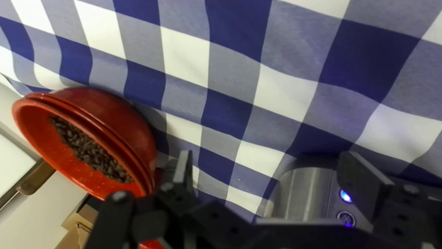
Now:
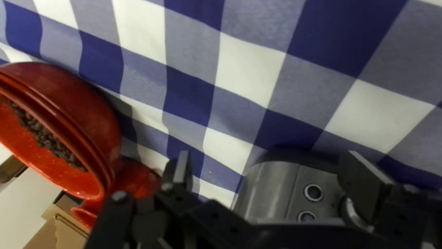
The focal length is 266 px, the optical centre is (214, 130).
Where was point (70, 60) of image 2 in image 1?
[115, 85]
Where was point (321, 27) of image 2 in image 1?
[352, 59]
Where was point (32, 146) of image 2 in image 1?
[71, 160]
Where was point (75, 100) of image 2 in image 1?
[123, 121]
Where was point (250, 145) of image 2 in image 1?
[282, 153]
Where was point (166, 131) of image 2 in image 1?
[199, 144]
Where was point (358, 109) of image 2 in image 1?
[383, 124]
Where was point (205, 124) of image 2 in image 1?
[240, 137]
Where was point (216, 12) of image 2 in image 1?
[256, 49]
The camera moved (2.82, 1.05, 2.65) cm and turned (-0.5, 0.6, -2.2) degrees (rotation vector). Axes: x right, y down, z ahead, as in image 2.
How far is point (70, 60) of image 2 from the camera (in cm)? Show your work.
Same point in image 1: (115, 85)
Lens distortion: small
With the camera's turn undone = (115, 85) rotated by (0.5, -0.6, 2.2) degrees = (114, 79)
Shift in x = 114 - 70 = 44 px
Pixels from centre = 114 - 214 = -100 px
Depth = (focal length * move right - pixels from centre * move ahead) / shift = (266 * 2.82 - (-100) * 2.65) / 44 = (750.12 - (-265)) / 44 = 1015.12 / 44 = 23.1 cm
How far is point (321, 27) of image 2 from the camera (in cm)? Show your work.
Same point in image 1: (352, 59)
Lens distortion: small
With the camera's turn undone = (352, 59) rotated by (0.5, -0.6, 2.2) degrees = (351, 62)
Shift in y = 62 - 27 = 35 px
Pixels from centre = 62 - 130 = -68 px
Depth = (focal length * move down - pixels from centre * move ahead) / shift = (266 * 1.05 - (-68) * 2.65) / 35 = (279.3 - (-180.2)) / 35 = 459.5 / 35 = 13.1 cm
